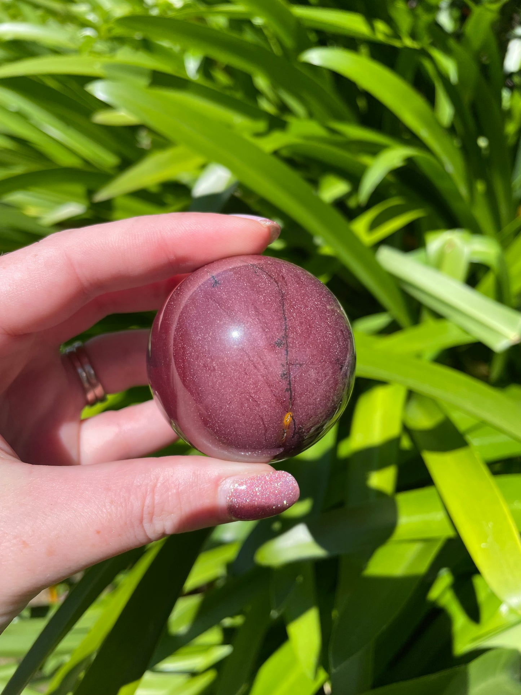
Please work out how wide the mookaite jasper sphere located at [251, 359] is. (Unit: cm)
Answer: Looks like 4.7 cm.
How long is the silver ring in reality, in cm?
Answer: About 2.1 cm.
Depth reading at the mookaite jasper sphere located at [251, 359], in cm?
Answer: Somewhere near 14.7 cm.
